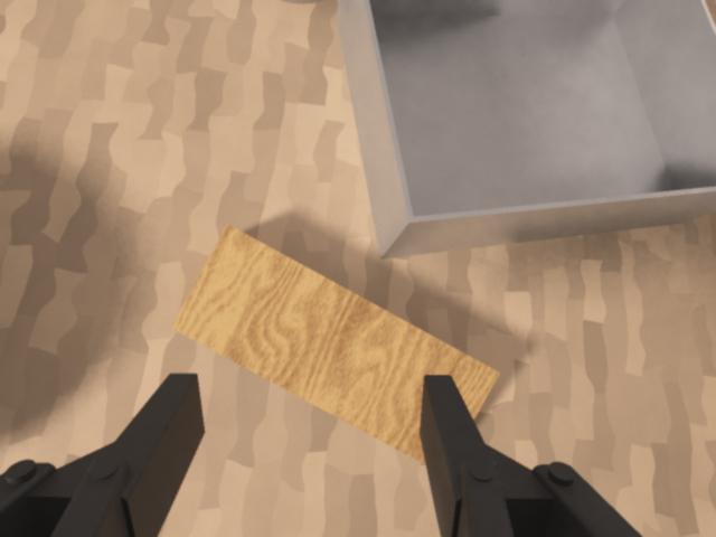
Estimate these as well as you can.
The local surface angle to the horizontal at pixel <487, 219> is 89 deg.
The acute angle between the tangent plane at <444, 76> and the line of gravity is 90 deg.
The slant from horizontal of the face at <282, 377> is 19 deg.
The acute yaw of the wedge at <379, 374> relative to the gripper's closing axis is 27 deg.
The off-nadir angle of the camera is 18 deg.
